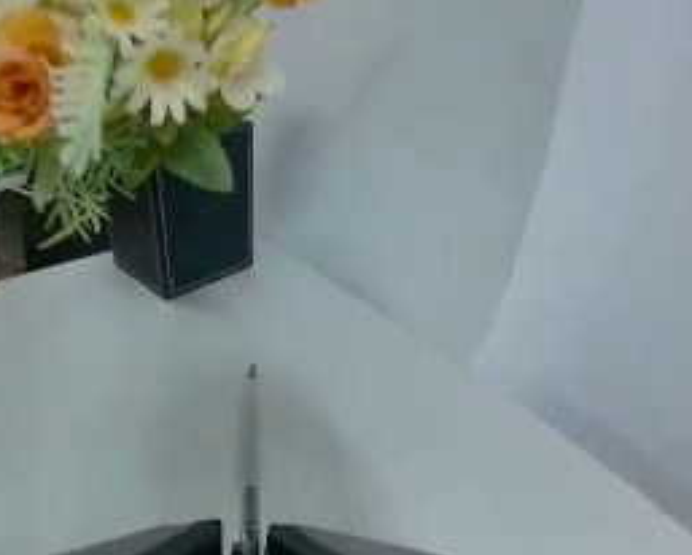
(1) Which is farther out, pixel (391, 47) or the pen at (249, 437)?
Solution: pixel (391, 47)
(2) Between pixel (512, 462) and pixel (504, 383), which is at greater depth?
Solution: pixel (504, 383)
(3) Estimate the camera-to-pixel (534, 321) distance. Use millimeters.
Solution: 229
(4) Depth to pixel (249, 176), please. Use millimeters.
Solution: 306
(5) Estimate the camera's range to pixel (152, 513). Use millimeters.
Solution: 139
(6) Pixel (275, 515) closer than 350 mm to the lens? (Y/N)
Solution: Y.
